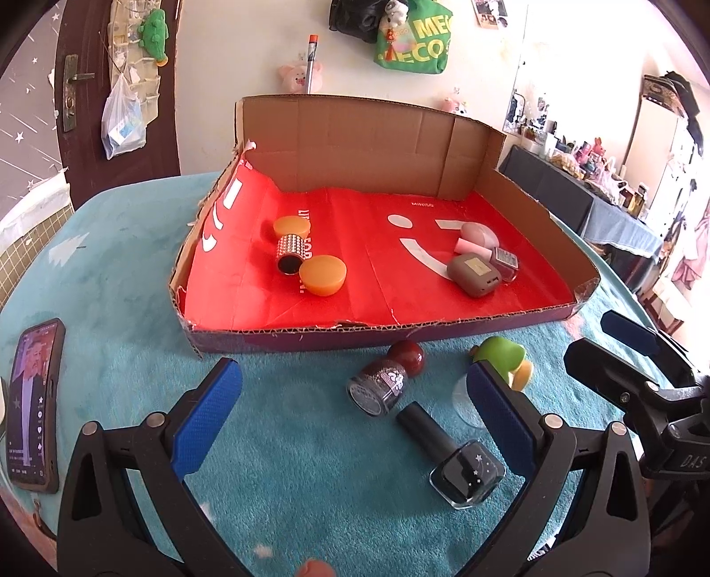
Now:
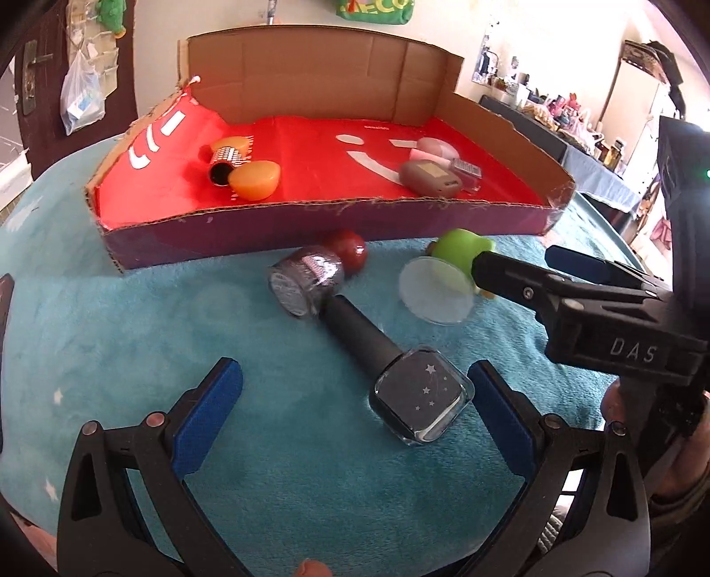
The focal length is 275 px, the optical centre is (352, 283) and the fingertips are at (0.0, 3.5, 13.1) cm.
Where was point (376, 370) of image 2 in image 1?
[441, 459]
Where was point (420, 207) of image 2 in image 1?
[471, 324]
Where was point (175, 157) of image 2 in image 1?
[240, 237]
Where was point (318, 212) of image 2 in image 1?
[391, 333]
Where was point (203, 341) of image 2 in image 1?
[290, 432]
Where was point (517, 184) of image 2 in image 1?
[550, 273]
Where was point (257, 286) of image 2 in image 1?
[335, 386]
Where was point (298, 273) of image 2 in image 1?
[375, 386]
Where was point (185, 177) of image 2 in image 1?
[252, 261]
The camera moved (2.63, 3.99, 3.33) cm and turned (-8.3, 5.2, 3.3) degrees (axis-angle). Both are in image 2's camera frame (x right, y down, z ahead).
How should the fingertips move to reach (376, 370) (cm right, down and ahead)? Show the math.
In image 1: (441, 459)
Lens distortion: too large to triangulate
Depth ≈ 10.5 cm
Right of the camera ≈ 0.9 cm
Down from the camera ≈ 3.5 cm
From the fingertips = (right, down, depth) − fingertips = (0.9, 3.5, 10.5) − (0.0, 3.5, 13.1) = (0.9, 0.0, -2.6) cm
Is that point where the fingertips would close? yes
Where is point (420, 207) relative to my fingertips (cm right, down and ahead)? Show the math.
In image 1: (471, 324)
Lens distortion: too large to triangulate
Depth ≈ 14.6 cm
Right of the camera ≈ 3.8 cm
Down from the camera ≈ -4.2 cm
From the fingertips = (right, down, depth) − fingertips = (3.8, -4.2, 14.6) − (0.0, 3.5, 13.1) = (3.8, -7.7, 1.5) cm
Is that point where the fingertips would close? no
